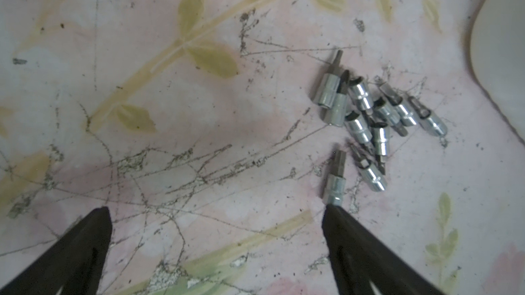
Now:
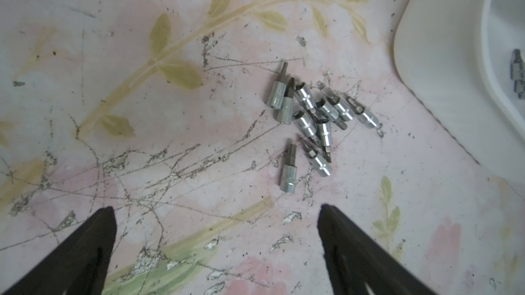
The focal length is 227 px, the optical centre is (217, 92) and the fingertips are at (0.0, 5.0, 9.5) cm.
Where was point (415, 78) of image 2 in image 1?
[494, 76]
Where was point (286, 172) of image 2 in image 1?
[331, 184]
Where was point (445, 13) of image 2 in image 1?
out of view
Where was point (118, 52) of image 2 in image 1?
[139, 29]
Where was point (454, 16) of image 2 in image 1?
out of view
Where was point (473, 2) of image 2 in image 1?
out of view
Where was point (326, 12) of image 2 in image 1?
out of view
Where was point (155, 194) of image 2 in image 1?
[177, 201]
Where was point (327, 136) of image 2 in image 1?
[383, 143]
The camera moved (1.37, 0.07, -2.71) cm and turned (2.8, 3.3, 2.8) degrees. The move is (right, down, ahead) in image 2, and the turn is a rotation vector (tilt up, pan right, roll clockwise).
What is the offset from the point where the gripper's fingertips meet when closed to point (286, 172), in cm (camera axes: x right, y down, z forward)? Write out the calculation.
Match in image 1: (331, 184)
Lens distortion: small
With the camera's turn undone = (331, 184) rotated by (-2.8, -3.3, -2.8) degrees = (322, 189)
Shift in x = 322 - 286 = 36 px
Pixels from centre = 322 - 217 = 105 px
Depth = (focal length × move right - pixels from centre × move ahead) / shift = (227 × 1.37 - 105 × (-2.71)) / 36 = (310.99 - (-284.55)) / 36 = 595.54 / 36 = 16.5 cm
Right of the camera ≈ 5.1 cm
Down from the camera ≈ 5.5 cm
Offset = (right, down, depth) - fingertips = (5.1, 5.5, 16.5) - (0.0, 5.0, 9.5) = (5.1, 0.5, 7.0) cm
Between the fingers? no
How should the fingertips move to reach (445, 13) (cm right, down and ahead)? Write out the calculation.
Match in image 1: out of view, so can't triangulate
Estimated depth ≈ 16.4 cm
Right of the camera ≈ 16.6 cm
Down from the camera ≈ -5.4 cm
Offset = (right, down, depth) - fingertips = (16.6, -5.4, 16.4) - (0.0, 5.0, 9.5) = (16.6, -10.4, 6.9) cm
Between the fingers? no
